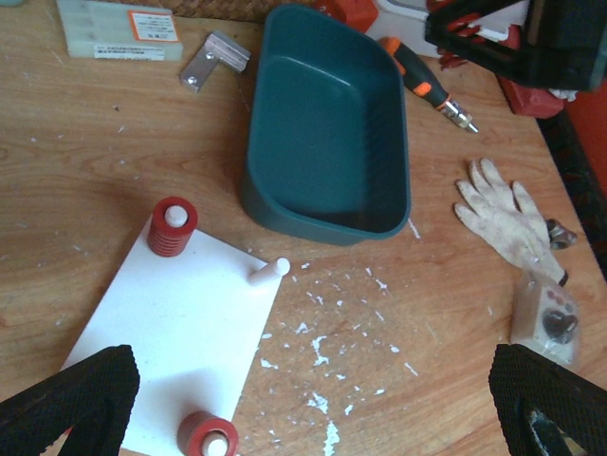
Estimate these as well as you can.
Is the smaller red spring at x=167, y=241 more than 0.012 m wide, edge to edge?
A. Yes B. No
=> A.
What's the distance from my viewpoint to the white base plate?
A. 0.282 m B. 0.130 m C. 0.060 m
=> A.
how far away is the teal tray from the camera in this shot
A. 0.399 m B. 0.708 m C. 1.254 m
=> A.
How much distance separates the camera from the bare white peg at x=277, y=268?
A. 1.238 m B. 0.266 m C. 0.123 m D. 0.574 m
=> B.
